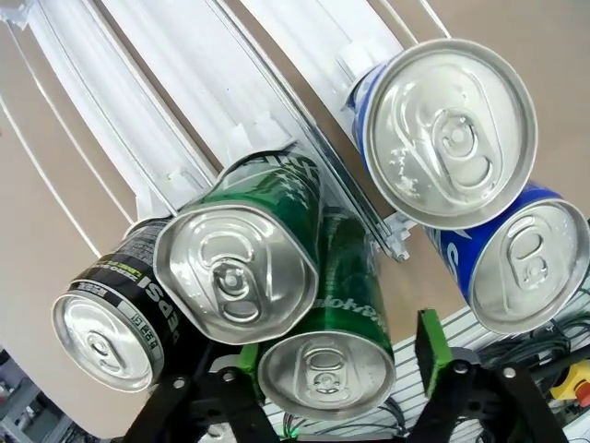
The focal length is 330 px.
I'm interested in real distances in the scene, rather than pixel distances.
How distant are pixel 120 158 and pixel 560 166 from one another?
0.349 metres

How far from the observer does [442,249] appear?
0.403ft

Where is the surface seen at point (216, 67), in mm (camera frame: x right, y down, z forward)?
(-56, -113, 198)

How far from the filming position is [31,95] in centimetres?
22.0

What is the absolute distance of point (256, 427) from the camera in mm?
82

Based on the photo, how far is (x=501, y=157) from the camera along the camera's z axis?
77mm

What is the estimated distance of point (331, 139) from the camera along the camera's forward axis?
0.212 m

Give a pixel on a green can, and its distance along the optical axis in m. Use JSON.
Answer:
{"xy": [324, 369], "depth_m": 0.110}

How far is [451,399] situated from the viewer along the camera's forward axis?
83 mm

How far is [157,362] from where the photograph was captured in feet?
0.397

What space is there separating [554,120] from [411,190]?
0.689ft

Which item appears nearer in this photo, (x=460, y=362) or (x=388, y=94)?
(x=388, y=94)

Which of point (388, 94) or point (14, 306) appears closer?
point (388, 94)

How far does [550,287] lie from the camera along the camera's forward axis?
0.094 m

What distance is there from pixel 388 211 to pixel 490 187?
0.149m

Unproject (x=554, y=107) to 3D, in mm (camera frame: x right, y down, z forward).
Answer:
(193, -98, 186)

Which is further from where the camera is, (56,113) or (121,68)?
(56,113)

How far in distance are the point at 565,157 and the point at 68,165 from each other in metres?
0.421
